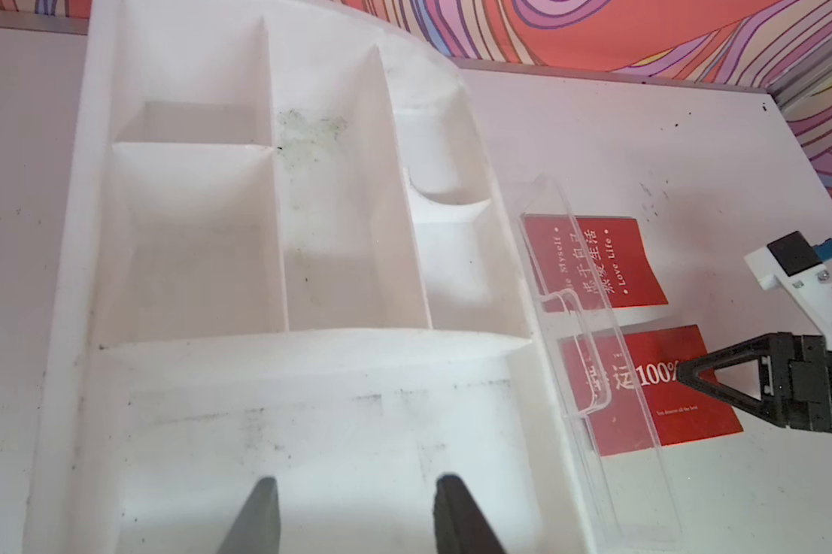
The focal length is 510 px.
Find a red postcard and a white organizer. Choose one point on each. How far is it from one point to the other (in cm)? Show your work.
Red postcard: at (688, 418), depth ≈ 46.9 cm
White organizer: at (322, 177), depth ≈ 23.3 cm
Difference across the image ≈ 37.6 cm
Depth difference = 46.9 - 23.3 = 23.6 cm
Distance = √(difference across the image² + depth difference²) = √(37.6² + 23.6²) = 44.4 cm
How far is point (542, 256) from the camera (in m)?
0.51
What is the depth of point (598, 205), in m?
0.56
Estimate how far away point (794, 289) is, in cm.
42.1
